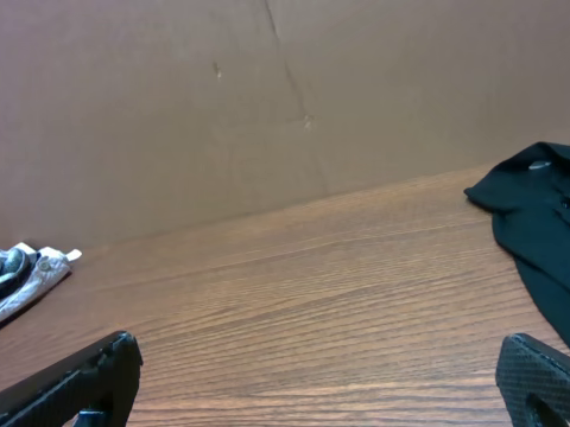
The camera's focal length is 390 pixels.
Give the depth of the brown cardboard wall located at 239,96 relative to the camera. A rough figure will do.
About 0.58m.
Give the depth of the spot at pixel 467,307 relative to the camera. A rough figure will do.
About 0.33m.
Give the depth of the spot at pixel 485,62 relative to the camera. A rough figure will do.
About 0.49m.
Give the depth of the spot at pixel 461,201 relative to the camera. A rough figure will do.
About 0.49m.
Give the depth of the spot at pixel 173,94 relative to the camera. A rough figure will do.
About 0.60m.
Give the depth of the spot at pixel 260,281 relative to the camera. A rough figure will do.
About 0.48m.
